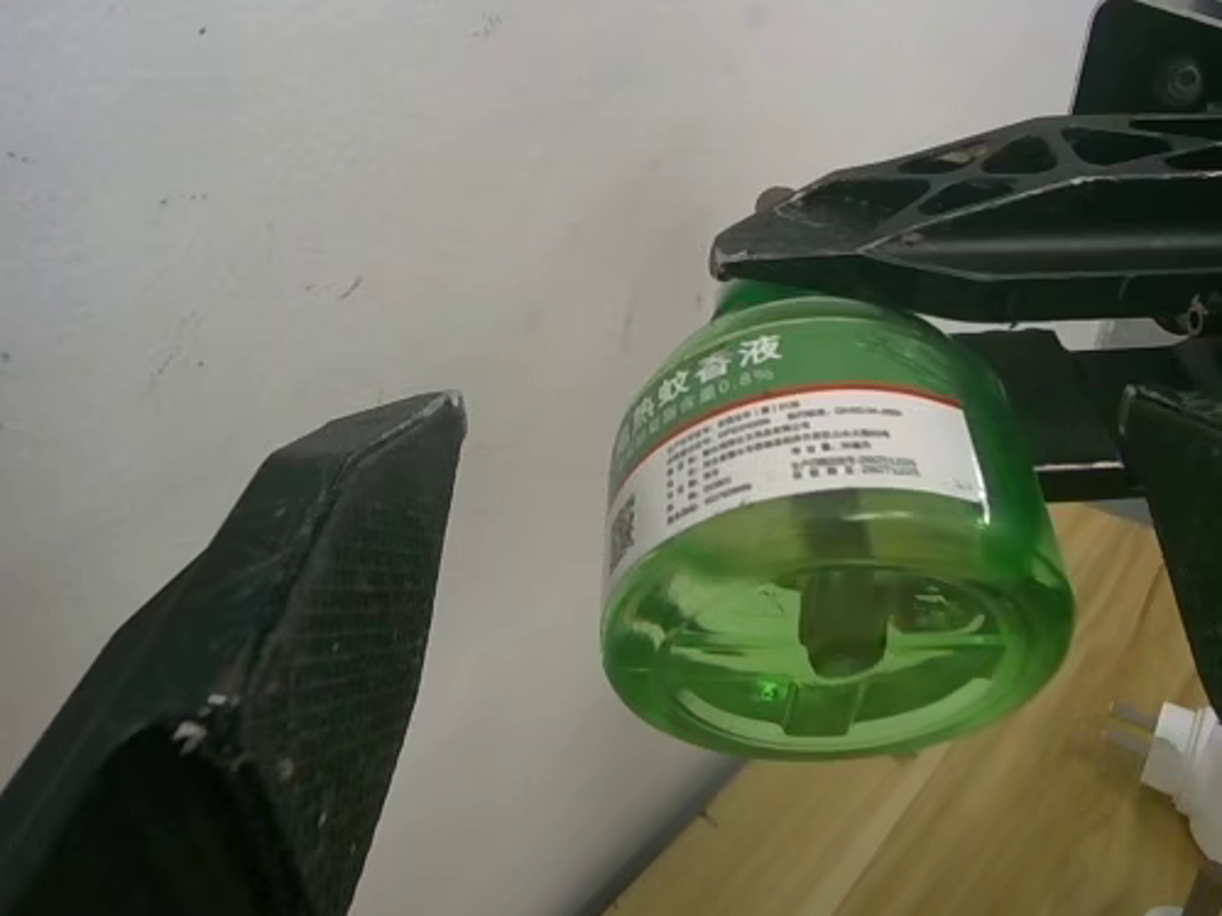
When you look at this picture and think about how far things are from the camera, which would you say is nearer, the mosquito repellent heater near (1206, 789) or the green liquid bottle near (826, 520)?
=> Should be the green liquid bottle.
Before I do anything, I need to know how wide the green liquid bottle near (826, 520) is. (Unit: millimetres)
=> Approximately 44 mm.
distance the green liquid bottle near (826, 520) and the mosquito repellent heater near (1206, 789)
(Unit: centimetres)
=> About 28.9 cm apart.
